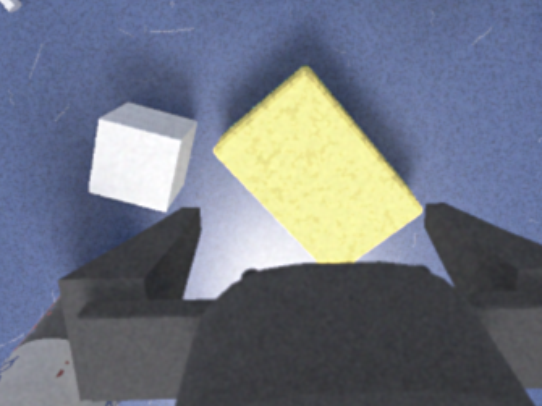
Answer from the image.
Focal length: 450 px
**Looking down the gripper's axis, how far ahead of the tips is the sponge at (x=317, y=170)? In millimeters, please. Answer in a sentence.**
The forward distance from the fingertips along the approach axis to the sponge at (x=317, y=170) is 54 millimeters.

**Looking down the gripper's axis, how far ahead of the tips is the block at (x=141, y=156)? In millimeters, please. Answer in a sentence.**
The forward distance from the fingertips along the approach axis to the block at (x=141, y=156) is 48 millimeters.

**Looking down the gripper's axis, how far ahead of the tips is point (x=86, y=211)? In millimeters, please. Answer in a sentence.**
The forward distance from the fingertips along the approach axis to point (x=86, y=211) is 88 millimeters.

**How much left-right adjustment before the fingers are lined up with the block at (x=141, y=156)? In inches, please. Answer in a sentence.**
The sideways correction needed to align the end effector with the block at (x=141, y=156) is 3.0 inches left.

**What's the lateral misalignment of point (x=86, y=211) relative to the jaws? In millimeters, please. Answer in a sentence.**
The left-right offset of point (x=86, y=211) with respect to the end effector is 122 millimeters left.

